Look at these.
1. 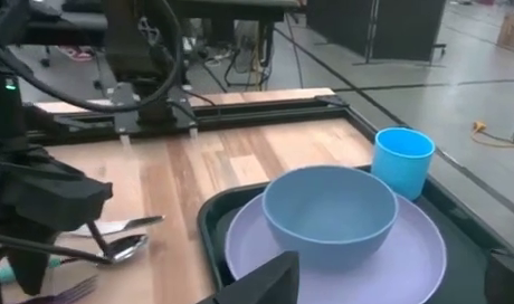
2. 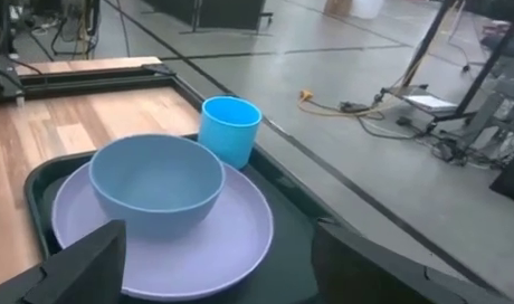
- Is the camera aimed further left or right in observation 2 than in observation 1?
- Right
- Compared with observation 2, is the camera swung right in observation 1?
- No
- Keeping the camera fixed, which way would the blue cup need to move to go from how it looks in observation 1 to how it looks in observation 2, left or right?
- Left
